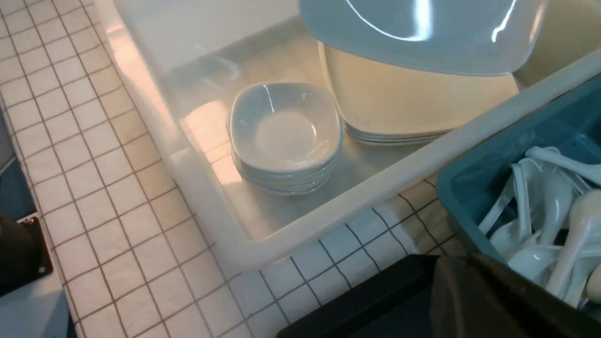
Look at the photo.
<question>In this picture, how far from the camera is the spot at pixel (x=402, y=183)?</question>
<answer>39.0 centimetres.</answer>
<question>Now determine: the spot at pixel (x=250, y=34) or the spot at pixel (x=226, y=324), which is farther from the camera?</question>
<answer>The spot at pixel (x=250, y=34).</answer>
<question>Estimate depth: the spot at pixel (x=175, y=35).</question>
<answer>59.3 centimetres.</answer>
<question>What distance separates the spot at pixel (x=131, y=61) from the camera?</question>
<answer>45.9 centimetres.</answer>
